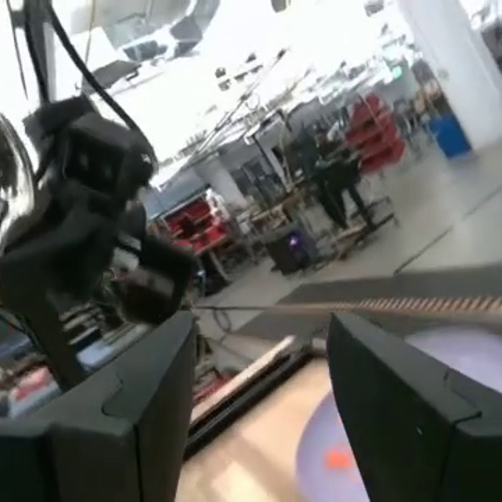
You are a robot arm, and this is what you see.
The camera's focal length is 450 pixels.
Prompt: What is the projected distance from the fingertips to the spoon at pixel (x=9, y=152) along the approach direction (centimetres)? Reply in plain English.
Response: Projected onto the approach axis, the distance from the fingertips to the spoon at pixel (x=9, y=152) comes to 21.6cm.

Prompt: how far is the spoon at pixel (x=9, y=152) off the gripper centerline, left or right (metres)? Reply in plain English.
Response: Taken left-right from the claw, the spoon at pixel (x=9, y=152) is located 0.155m left.

